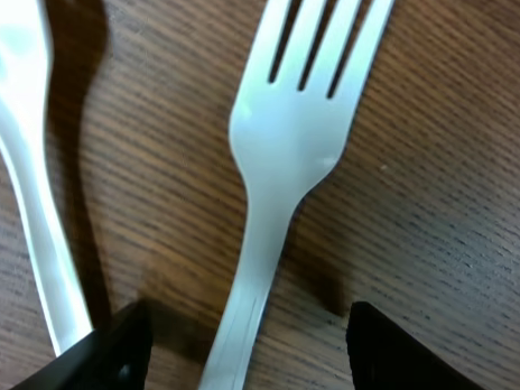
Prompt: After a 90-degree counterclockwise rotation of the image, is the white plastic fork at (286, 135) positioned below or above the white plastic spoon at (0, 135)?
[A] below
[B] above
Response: [B]

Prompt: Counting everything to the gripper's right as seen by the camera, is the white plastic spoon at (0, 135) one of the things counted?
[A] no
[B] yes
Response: [A]

